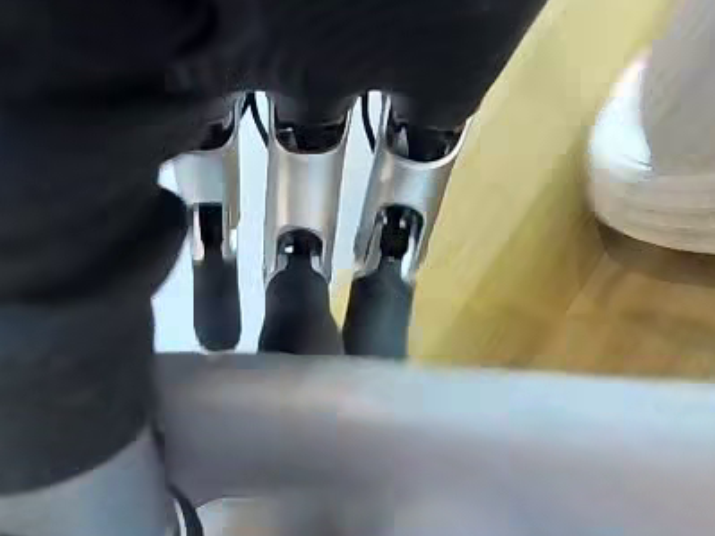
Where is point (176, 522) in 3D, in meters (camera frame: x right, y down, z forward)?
(-0.028, 0.040, 0.078)

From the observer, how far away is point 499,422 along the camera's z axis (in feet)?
0.360

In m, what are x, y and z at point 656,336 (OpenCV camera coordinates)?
(0.077, 0.018, 0.155)

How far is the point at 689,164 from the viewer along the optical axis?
14.1 cm

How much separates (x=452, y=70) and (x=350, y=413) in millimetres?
58

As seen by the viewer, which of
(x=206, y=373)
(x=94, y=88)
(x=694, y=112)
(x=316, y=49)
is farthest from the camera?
(x=694, y=112)

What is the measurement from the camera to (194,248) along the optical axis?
12.5cm

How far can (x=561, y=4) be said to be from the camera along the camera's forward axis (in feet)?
0.701

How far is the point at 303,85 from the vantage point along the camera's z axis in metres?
0.075

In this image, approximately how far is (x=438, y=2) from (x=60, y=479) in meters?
0.070

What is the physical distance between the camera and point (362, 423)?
0.097m

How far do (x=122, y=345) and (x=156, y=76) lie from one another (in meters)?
0.029

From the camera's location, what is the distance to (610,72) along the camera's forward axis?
21.0cm

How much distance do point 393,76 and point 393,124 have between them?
0.025 meters

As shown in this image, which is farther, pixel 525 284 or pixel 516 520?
pixel 525 284

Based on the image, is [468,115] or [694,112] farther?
[694,112]

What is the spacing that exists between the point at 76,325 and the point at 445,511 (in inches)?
3.19

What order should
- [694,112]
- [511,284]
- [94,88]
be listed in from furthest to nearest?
[511,284], [694,112], [94,88]

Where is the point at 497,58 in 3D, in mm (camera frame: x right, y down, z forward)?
(19, -29, 81)

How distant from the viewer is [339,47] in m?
0.069

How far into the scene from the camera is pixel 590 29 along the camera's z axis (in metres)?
0.212

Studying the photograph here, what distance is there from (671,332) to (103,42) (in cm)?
15.2

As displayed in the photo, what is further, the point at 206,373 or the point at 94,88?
the point at 206,373
